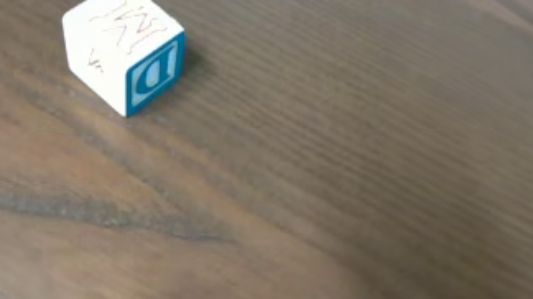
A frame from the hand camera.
To fit around the block located at (124, 38), the fingers should spread 4.1 cm.
